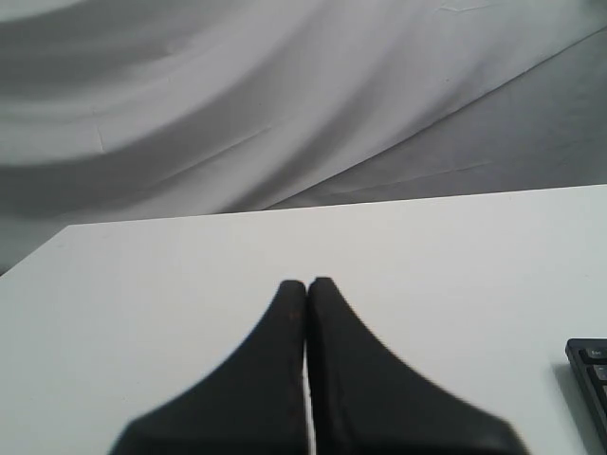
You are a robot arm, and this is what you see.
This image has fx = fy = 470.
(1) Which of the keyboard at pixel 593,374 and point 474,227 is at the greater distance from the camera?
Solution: point 474,227
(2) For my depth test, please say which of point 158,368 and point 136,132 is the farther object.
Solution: point 136,132
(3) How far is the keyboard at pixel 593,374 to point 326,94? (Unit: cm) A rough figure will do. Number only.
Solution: 87
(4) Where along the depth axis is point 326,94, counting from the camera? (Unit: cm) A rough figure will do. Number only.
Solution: 108
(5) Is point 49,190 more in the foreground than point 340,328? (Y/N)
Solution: N
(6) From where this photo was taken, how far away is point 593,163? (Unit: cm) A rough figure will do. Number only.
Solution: 110
